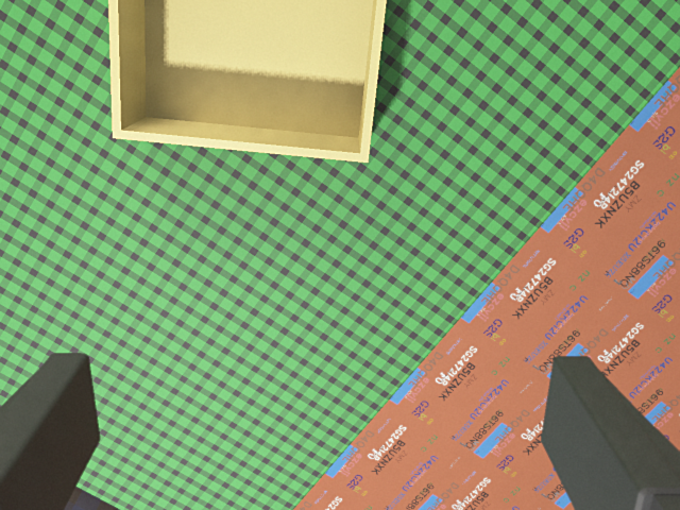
how far is it the point at (532, 272) to the tray near (248, 74)
Options: 114.9 cm | 61.3 cm
114.9 cm

i need the depth for the tray near (248, 74)
Options: 161.5 cm | 38.5 cm | 78.8 cm
38.5 cm

Range to the point at (272, 80)?
Options: 8.5 cm | 82.0 cm | 38.6 cm | 18.2 cm
38.6 cm

Depth estimate for the point at (665, 422), please.
Options: 58.8 cm | 36.1 cm | 95.6 cm | 155.5 cm
155.5 cm

For my depth test, please say which of the point at (532, 272) and the point at (131, 428) is the farther object.
Options: the point at (131, 428) | the point at (532, 272)
the point at (532, 272)

Can you tell if the point at (494, 138) is more than 84 cm away from the camera?
Options: No | Yes
No

